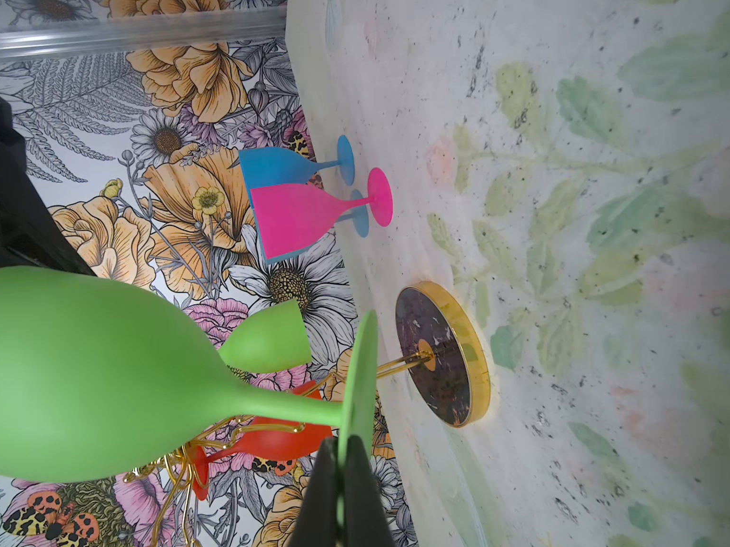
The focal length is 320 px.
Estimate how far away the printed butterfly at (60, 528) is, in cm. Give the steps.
Actual size ≈ 13.3 cm
Edge pixels: (24, 507), (89, 546)
Size in the image = √((89 - 24)² + (546 - 507)²) = 76 px
Distance = focal length · actual size / size in the image = 320 · 13.3 / 76 = 56.0 cm
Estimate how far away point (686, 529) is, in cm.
17.3
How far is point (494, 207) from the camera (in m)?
0.247
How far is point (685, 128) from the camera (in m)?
0.135
